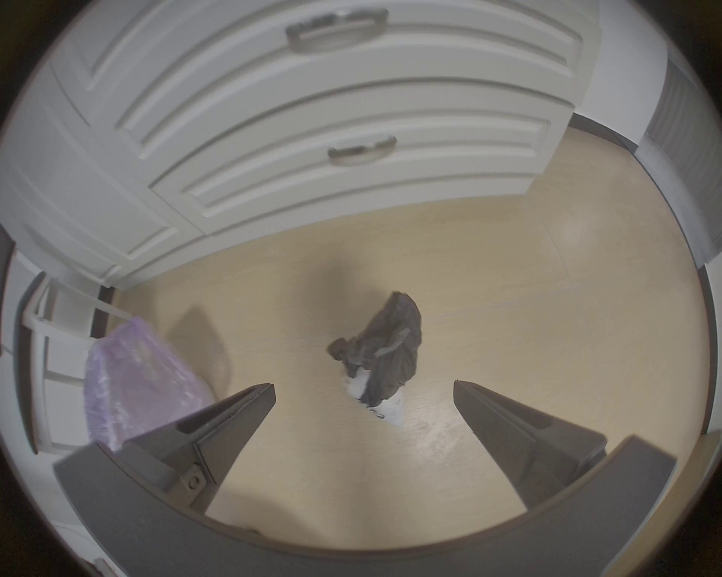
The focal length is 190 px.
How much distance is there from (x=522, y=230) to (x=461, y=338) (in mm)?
296

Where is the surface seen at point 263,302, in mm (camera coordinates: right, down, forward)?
(-205, 30, 383)

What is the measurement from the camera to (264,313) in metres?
0.374

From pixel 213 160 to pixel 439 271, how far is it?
17.37 inches

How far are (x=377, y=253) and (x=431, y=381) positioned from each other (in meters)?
0.254

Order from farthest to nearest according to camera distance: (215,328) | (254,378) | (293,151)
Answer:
(215,328), (254,378), (293,151)

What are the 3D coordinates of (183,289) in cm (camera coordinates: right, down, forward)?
(-51.8, 0.3, 44.6)

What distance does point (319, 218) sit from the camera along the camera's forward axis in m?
0.421

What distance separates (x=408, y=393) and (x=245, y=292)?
0.391m

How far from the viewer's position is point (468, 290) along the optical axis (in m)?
0.327

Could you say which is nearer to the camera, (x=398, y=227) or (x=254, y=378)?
(x=254, y=378)

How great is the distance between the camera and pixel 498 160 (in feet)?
0.936

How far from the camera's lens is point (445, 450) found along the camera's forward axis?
9.31 inches

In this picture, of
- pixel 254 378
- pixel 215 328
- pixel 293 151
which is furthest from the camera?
pixel 215 328

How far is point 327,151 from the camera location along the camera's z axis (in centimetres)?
26.8

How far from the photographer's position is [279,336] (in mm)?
351

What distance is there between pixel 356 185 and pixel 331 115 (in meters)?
0.140

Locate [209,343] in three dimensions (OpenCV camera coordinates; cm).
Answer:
(-34.8, 12.7, 36.9)

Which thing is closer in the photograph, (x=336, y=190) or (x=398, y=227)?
(x=336, y=190)

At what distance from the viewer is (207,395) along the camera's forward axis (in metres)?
0.261

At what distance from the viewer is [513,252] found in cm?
33.7

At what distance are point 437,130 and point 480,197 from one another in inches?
8.86
